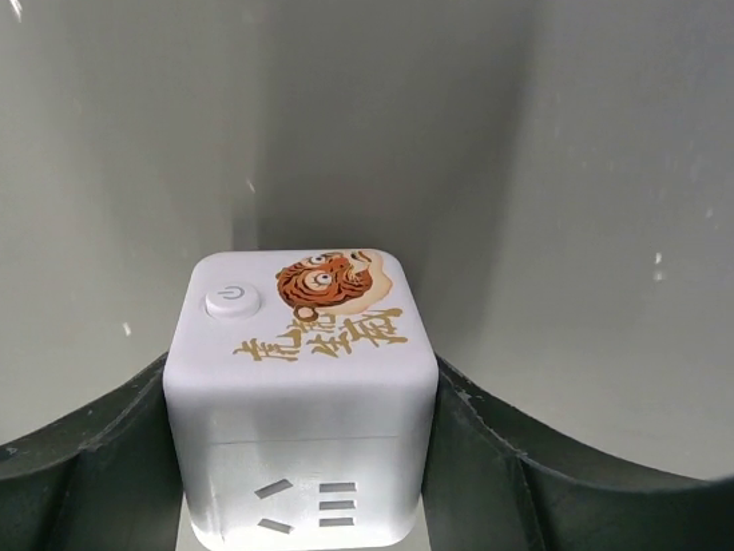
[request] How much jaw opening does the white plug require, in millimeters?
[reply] 53mm
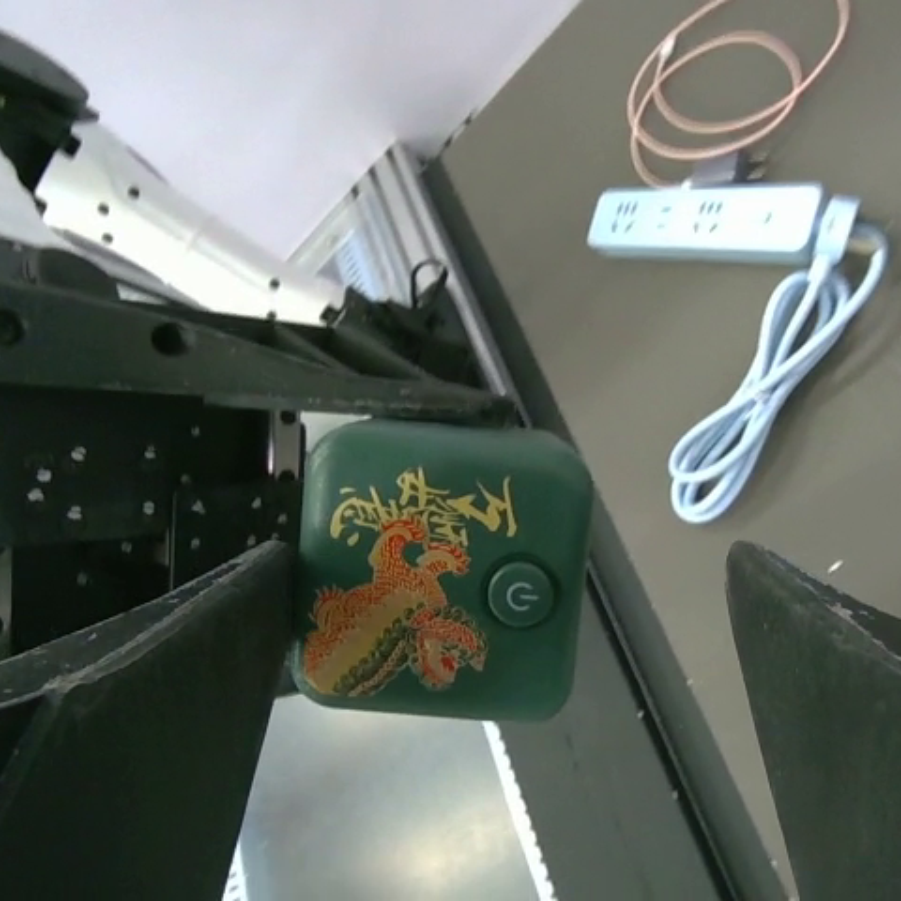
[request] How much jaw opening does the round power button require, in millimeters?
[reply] 12mm
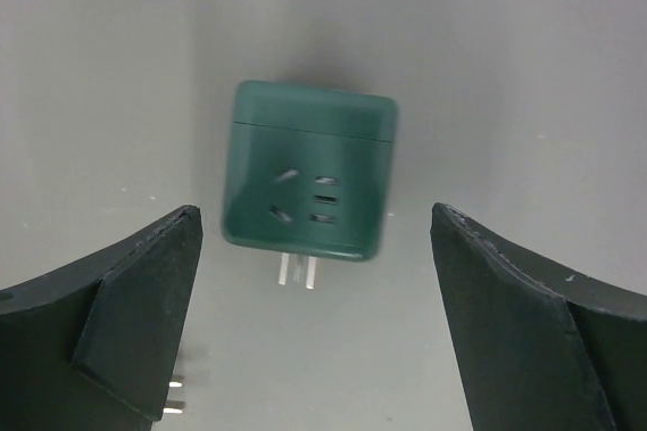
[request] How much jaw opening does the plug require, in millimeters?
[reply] 58mm
